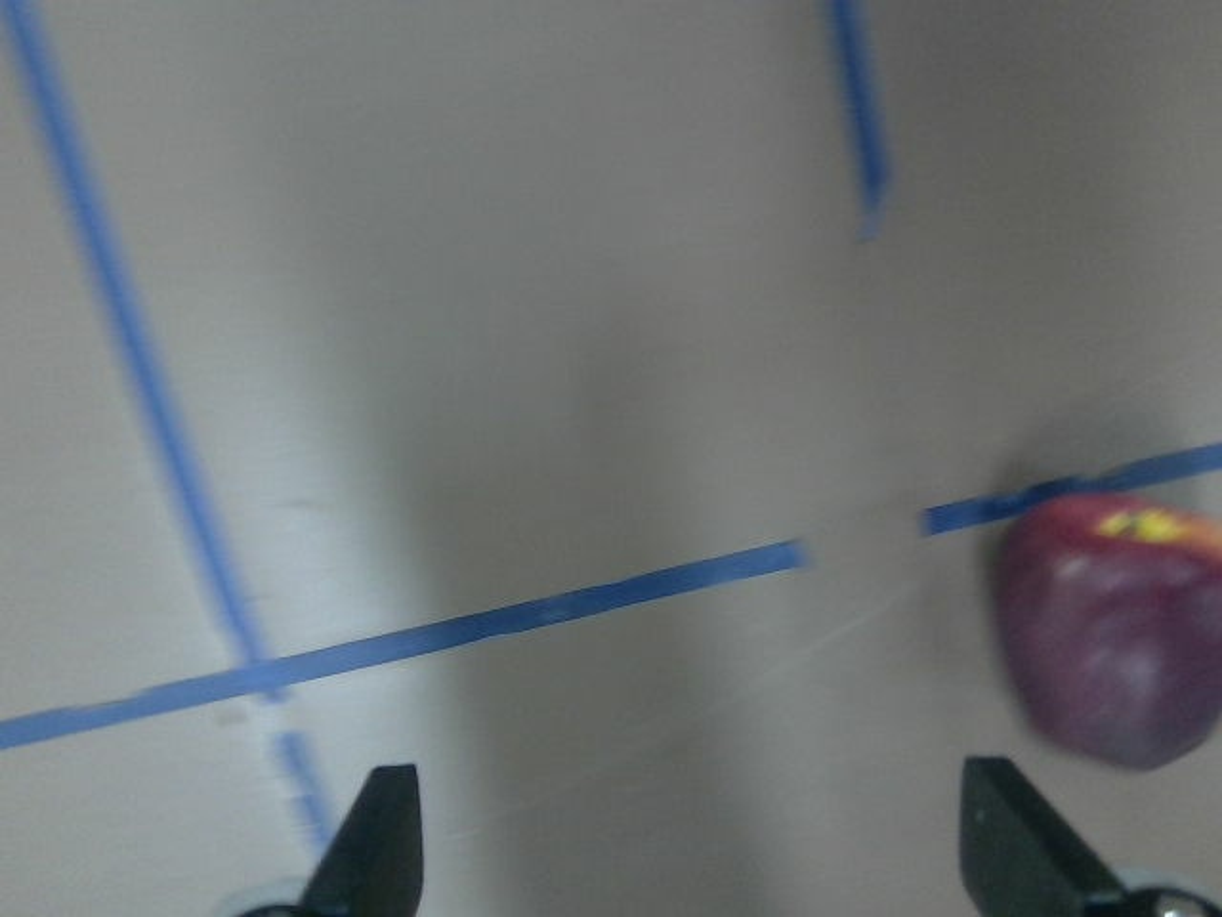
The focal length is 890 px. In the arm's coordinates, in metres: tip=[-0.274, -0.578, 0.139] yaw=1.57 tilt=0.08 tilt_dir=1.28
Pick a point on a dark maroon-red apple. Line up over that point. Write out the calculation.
Dark maroon-red apple: pixel (1104, 577)
Where the gripper would land: (621, 570)
Offset right in the image: about 0.149 m
Offset up in the image: about 0.002 m
Image right, in the arm's axes = (cos(yaw), sin(yaw)) = (cos(1.57), sin(1.57)) = (0.001, 1.000)
Image up, in the arm's axes = (-sin(yaw), cos(yaw)) = (-1.000, 0.001)
Move = offset right * image right + offset up * image up = 0.149 * (0.001, 1.000) + 0.002 * (-1.000, 0.001) = (-0.002, 0.149) m
Goal = tip + move = (-0.274, -0.578) + (-0.002, 0.149) = (-0.276, -0.429) m
Length of the move = sqrt((-0.002)^2 + 0.149^2) = 0.149 m
Lined up before moving (within 0.02 m)? 0.149 >= 0.02, so no
